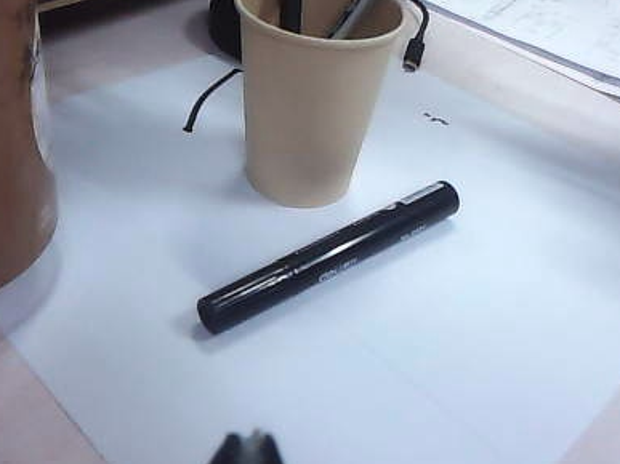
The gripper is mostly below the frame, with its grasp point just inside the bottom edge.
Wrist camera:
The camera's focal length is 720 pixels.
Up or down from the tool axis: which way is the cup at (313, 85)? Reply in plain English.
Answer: In the tool frame, pointing straight at the cup at (313, 85) requires the gripper to move down.
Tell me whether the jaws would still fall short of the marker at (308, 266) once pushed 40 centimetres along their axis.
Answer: nope
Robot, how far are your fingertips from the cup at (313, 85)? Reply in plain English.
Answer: roughly 21.2 centimetres
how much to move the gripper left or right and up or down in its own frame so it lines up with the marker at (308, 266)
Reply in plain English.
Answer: Shift 0.1 centimetres to the right and 9.9 centimetres down.
